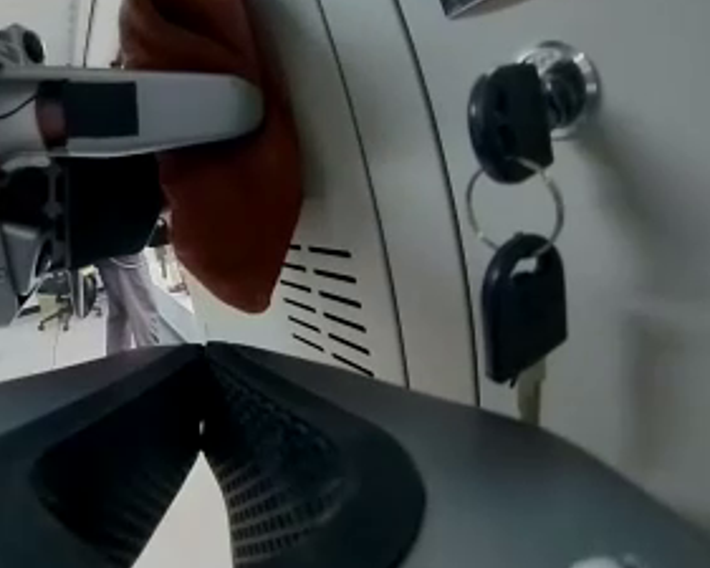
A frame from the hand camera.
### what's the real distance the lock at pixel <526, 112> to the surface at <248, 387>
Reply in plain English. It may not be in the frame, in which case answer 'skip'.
The 3D distance between the lock at pixel <526, 112> and the surface at <248, 387> comes to 3.2in.

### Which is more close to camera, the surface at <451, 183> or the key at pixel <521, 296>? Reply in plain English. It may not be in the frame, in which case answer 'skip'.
Looking at the surface at <451, 183> and the key at pixel <521, 296>, the camera sits closer to the key at pixel <521, 296>.

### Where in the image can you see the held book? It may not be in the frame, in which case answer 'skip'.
skip

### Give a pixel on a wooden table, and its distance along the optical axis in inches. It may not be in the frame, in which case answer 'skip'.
skip

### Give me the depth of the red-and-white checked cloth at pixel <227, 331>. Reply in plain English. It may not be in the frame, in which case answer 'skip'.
skip

